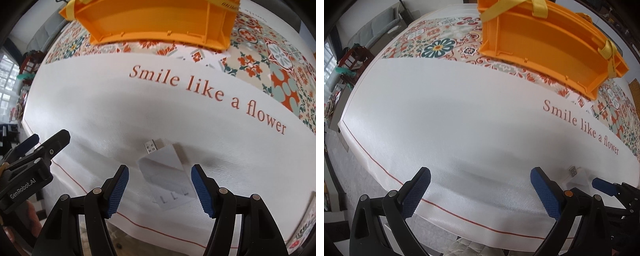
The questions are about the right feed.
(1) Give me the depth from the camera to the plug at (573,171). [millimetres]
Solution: I'd say 157 mm.
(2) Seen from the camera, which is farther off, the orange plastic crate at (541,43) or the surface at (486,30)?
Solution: The surface at (486,30), it's more distant.
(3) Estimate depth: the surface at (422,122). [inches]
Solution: 7.4 in or so.
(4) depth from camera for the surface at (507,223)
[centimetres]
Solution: That's 14.1 cm.
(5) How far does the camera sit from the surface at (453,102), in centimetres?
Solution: It's about 19.5 cm away.
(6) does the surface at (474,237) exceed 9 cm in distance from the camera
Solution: Yes
